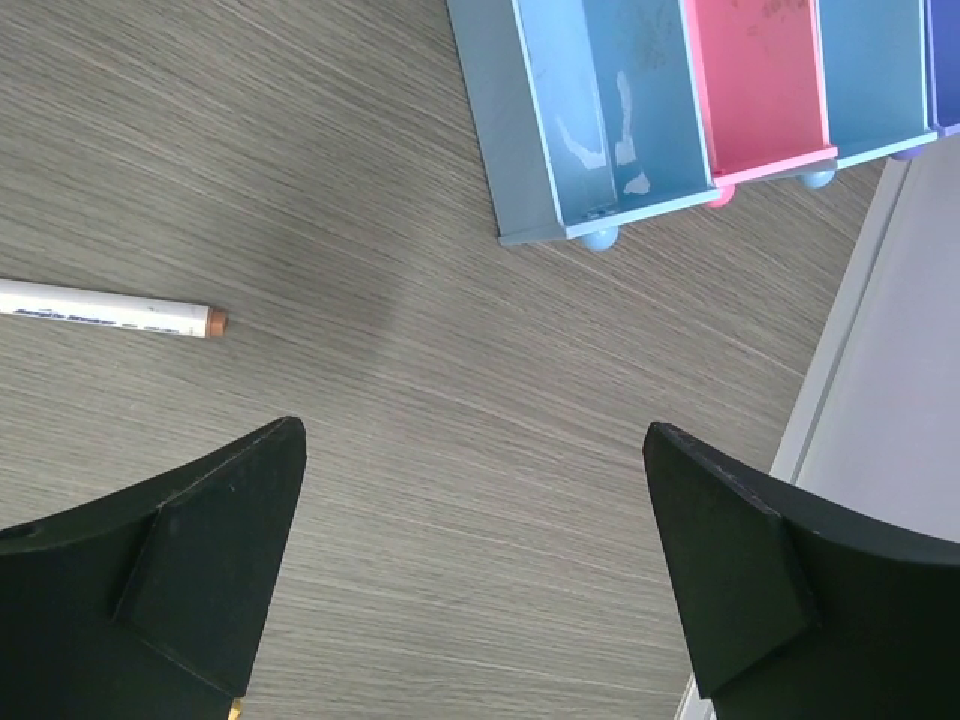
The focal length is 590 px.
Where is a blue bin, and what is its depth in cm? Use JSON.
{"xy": [581, 90], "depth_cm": 29.8}
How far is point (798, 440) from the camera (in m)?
0.403
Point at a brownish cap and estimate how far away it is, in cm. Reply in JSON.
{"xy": [218, 315], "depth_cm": 24.6}
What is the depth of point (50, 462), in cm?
23.4
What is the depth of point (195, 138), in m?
0.239
